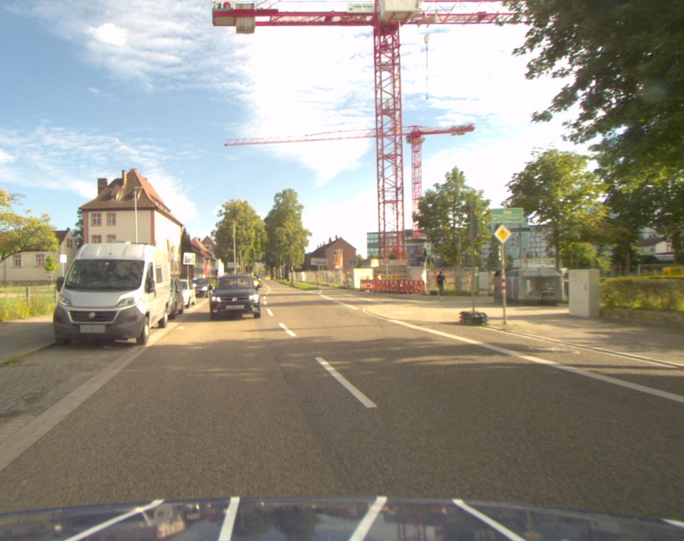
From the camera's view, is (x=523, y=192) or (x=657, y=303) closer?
(x=657, y=303)

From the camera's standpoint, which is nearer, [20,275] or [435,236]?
[435,236]

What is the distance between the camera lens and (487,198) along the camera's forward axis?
3646 centimetres

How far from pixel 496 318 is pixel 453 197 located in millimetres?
20388

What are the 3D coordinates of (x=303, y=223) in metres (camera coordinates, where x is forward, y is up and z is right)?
(80.45, 8.50, -7.99)

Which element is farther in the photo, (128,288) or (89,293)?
(128,288)

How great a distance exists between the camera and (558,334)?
12.4 metres

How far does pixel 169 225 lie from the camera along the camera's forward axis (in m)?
69.5

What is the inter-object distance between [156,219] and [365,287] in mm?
36701

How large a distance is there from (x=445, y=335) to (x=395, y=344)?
1975 mm

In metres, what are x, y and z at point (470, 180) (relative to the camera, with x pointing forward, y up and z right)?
(36.68, 6.81, 9.04)

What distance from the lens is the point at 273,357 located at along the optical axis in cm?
868

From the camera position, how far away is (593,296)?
49.5 ft

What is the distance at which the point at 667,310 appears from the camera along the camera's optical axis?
1368 centimetres

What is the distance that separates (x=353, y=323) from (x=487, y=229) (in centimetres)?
2366

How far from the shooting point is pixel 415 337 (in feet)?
36.5

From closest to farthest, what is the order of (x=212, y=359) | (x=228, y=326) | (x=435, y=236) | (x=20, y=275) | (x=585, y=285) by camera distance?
(x=212, y=359) < (x=228, y=326) < (x=585, y=285) < (x=435, y=236) < (x=20, y=275)

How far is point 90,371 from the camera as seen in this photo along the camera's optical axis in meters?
6.96

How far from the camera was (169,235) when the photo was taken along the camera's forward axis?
69.1 m

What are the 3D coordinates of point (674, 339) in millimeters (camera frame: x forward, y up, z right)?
(11730, -1565, 7037)

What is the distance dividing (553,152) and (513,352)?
753 inches

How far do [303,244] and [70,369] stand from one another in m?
71.7

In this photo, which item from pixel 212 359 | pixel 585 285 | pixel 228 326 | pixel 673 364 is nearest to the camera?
pixel 212 359
